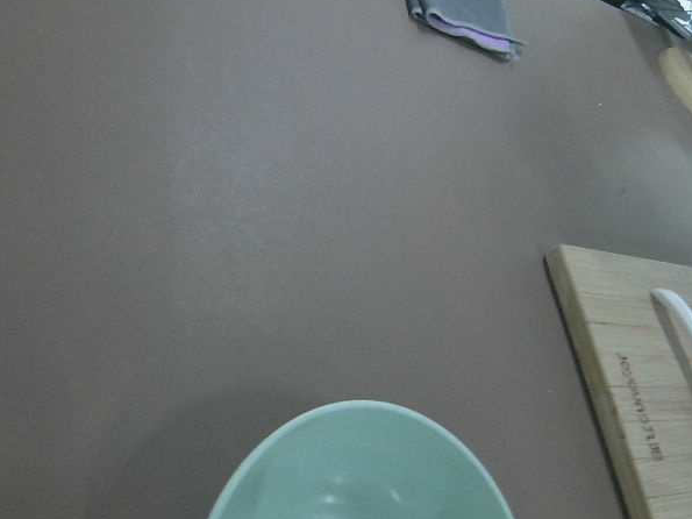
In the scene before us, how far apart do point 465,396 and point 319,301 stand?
0.102 m

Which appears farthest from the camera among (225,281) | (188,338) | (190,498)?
(225,281)

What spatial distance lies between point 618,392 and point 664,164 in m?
0.352

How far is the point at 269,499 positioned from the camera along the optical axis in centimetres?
22.0

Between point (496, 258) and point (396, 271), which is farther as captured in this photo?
point (496, 258)

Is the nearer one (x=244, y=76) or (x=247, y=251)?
(x=247, y=251)

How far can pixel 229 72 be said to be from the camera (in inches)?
13.92

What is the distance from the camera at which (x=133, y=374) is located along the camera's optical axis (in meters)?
0.239

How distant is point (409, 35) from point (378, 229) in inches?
8.80

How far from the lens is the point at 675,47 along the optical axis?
763mm

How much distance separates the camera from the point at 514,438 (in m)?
0.316

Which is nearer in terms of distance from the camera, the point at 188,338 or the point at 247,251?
the point at 188,338

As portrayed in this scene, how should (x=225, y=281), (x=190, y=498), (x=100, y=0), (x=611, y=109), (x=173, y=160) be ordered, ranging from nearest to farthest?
1. (x=190, y=498)
2. (x=225, y=281)
3. (x=173, y=160)
4. (x=100, y=0)
5. (x=611, y=109)

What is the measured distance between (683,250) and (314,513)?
45.2 centimetres

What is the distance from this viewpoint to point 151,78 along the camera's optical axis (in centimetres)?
32.2

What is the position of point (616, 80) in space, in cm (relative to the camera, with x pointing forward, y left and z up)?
(63.8, -32.3, 21.3)

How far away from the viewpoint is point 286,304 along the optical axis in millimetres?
290

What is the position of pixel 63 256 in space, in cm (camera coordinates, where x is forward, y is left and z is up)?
(24.9, 12.9, 0.1)

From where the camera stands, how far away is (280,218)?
316 mm

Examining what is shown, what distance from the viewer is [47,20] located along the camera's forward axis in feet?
1.010

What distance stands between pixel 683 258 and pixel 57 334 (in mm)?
521

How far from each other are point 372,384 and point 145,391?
0.377 feet

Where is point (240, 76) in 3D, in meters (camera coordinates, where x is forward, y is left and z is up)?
(0.356, 0.070, 0.121)
